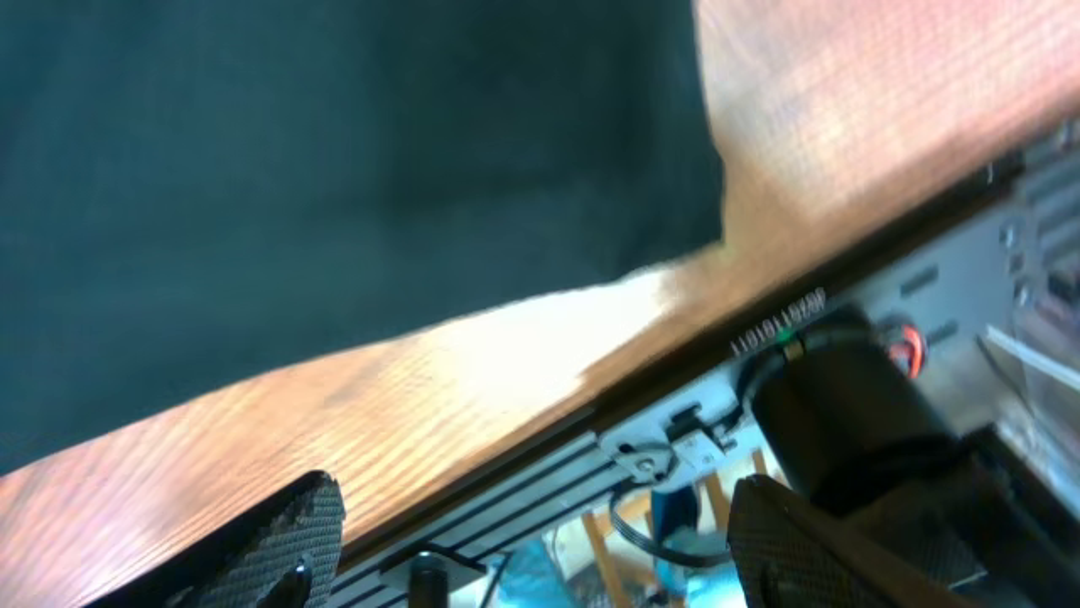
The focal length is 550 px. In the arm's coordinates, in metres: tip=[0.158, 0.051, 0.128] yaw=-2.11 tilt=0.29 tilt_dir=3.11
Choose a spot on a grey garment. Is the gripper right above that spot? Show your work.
Grey garment: at (309, 174)
Where the gripper would land: (484, 162)
Error right in the picture ≈ -0.064 m
Error up in the picture ≈ -0.002 m
Picture right, in the arm's axes = (cos(yaw), sin(yaw)) = (cos(-2.11), sin(-2.11)) = (-0.513, -0.858)
Picture up, in the arm's axes = (-sin(yaw), cos(yaw)) = (0.858, -0.513)
Move = error right · picture right + error up · picture up = -0.064 · (-0.513, -0.858) + (-0.002) · (0.858, -0.513) = (0.031, 0.056) m
Target = tip + move = (0.158, 0.051) + (0.031, 0.056) = (0.189, 0.107) m
Distance to move = √(0.031² + 0.056²) = 0.064 m
Lined up (within 0.02 m)? 0.064 ≥ 0.02, so no
